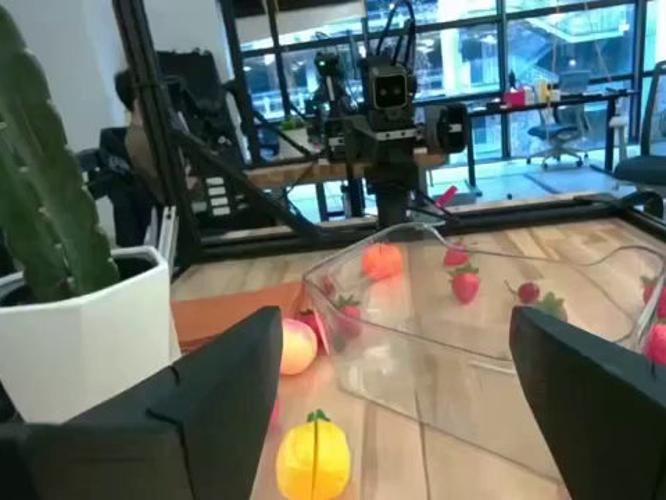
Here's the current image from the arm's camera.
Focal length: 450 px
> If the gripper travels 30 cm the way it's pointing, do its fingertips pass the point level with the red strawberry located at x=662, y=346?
yes
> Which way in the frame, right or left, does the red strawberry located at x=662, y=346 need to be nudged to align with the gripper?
left
